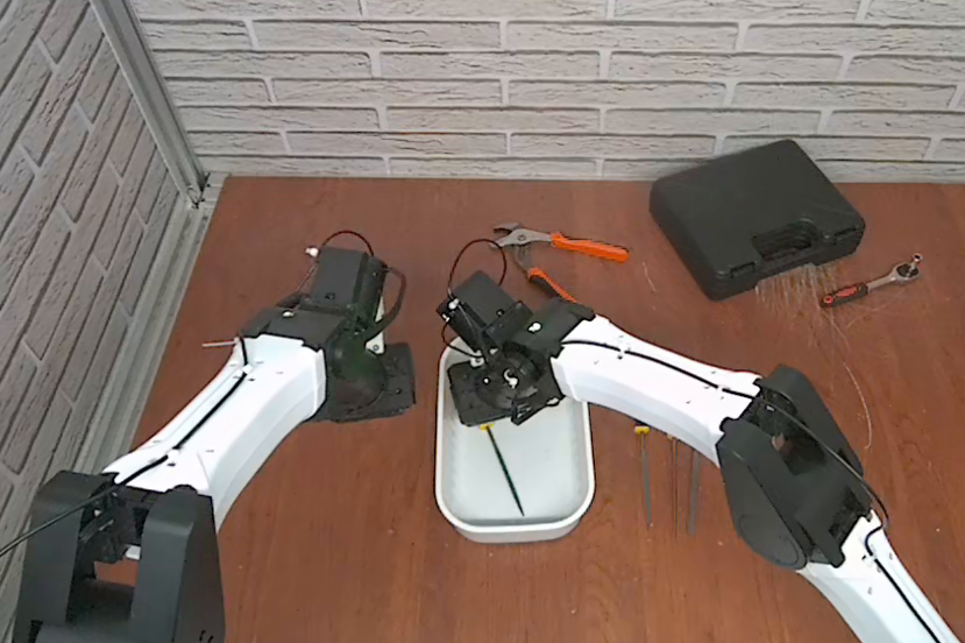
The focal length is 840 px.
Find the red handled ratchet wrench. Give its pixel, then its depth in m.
(848, 294), 1.100 m
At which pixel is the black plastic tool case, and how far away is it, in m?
(737, 220), 1.127 m
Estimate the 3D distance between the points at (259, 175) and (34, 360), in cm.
44.2
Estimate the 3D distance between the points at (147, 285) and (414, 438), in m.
0.47
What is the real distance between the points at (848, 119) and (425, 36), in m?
0.60
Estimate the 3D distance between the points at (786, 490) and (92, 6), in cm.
94.5
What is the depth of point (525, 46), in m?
1.10
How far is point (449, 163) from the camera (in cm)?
125.3
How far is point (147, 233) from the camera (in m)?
1.16
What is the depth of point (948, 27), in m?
1.08
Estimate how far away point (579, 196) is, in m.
1.22
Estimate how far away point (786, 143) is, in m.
1.21
